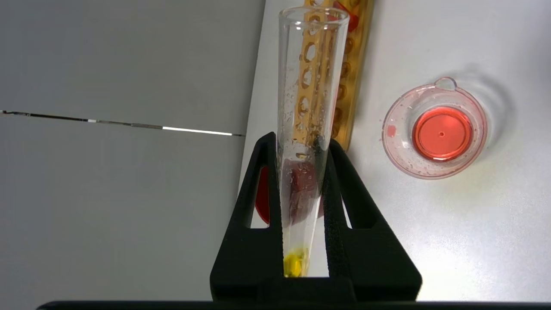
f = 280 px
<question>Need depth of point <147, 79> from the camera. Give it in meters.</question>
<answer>0.395m.</answer>
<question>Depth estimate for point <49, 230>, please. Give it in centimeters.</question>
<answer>35.4cm.</answer>
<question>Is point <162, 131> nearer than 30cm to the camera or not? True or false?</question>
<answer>False.</answer>
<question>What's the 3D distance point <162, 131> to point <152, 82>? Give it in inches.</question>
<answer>2.9in.</answer>
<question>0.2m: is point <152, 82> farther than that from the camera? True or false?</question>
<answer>True.</answer>
